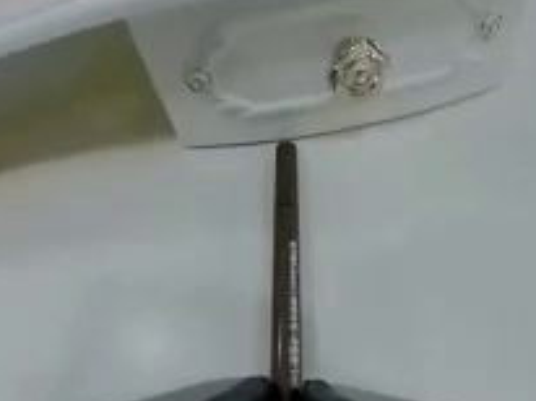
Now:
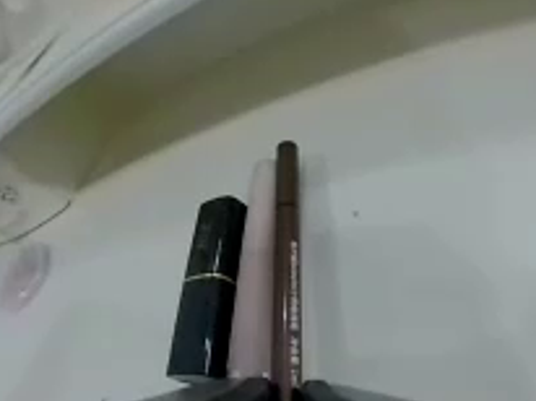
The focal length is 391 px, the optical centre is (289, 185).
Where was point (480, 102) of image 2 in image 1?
[17, 224]
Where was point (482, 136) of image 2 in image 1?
[0, 254]
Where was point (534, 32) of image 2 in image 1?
[87, 163]
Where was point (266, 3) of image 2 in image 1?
out of view
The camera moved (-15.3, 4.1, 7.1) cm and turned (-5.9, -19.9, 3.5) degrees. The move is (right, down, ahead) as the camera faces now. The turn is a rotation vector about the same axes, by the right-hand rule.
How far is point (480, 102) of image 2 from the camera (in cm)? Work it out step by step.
Match in image 1: (17, 224)
Lens distortion: too large to triangulate
Depth ~ 15.4 cm
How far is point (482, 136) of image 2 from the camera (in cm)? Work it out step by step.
Match in image 1: (0, 254)
Lens distortion: too large to triangulate
Depth ~ 14.4 cm
